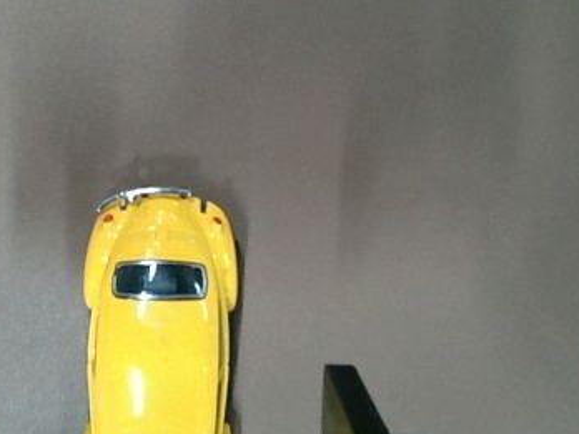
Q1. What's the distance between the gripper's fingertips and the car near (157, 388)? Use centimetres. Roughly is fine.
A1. 2

